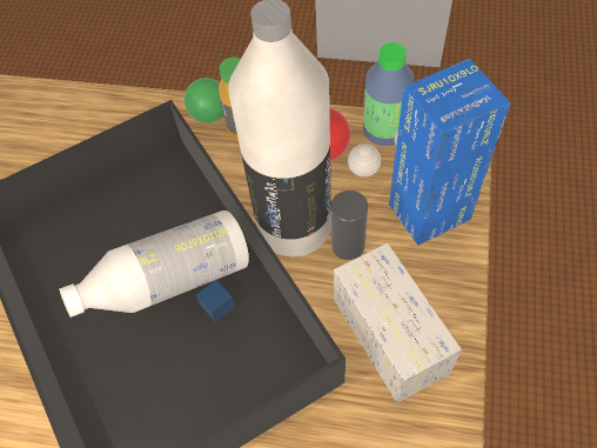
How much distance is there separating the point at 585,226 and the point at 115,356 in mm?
1471

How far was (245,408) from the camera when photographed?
64.9 centimetres

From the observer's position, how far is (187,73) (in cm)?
214.9

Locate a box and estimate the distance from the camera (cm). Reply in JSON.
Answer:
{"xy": [394, 322], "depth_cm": 61.4}

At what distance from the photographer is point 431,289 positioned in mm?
710

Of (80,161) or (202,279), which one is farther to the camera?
(80,161)

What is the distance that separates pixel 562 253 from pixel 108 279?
1.423 meters

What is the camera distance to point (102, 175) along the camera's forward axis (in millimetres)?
802

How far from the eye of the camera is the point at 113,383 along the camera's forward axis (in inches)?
26.38

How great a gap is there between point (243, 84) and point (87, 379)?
35.7cm

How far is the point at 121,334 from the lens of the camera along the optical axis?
699 millimetres

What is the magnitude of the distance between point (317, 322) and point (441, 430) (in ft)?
0.539

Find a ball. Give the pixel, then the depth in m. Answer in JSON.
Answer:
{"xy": [203, 100], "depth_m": 0.805}

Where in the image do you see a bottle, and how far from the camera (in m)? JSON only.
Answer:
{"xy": [386, 94], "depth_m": 0.739}

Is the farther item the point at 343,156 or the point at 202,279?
the point at 343,156

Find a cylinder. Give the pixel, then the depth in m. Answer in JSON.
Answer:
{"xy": [349, 225], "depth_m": 0.669}

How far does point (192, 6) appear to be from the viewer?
2.316 metres

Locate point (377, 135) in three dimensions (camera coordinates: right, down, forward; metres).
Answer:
(0.098, -0.109, 0.803)

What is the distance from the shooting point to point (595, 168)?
1869mm

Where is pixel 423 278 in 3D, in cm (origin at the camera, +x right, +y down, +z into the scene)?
(13.9, 6.0, 71.8)
